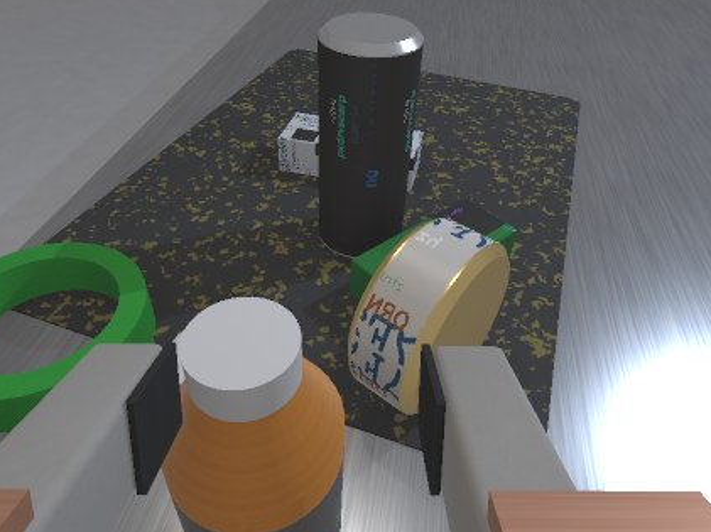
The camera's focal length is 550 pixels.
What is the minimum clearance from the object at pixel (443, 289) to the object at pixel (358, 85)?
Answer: 5.2 centimetres
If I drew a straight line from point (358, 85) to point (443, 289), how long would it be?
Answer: 11.4 centimetres
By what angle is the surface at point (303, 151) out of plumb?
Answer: 1°
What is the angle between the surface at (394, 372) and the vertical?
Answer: 10°
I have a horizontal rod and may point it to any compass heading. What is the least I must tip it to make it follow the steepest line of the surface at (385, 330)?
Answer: 60°
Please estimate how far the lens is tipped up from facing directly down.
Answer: 48°
